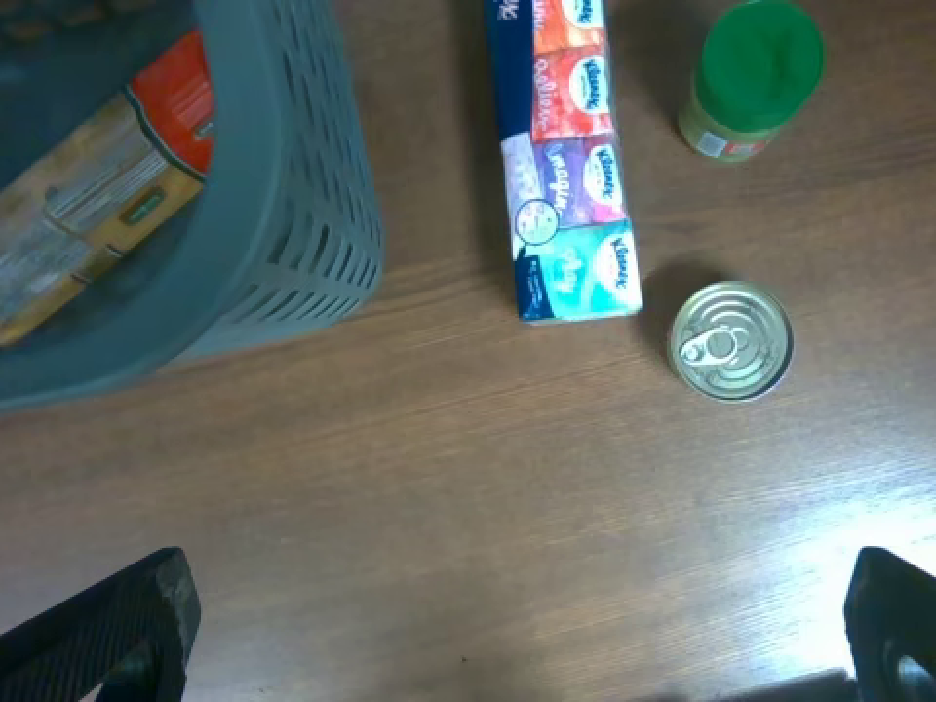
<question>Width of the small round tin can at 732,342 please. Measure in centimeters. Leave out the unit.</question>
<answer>7.5</answer>
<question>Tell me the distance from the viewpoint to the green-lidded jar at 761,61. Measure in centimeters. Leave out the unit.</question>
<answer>34.6</answer>
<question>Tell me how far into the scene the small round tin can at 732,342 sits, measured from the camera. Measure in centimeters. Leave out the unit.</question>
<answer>39.5</answer>
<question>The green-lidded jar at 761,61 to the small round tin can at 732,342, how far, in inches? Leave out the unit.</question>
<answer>6.4</answer>
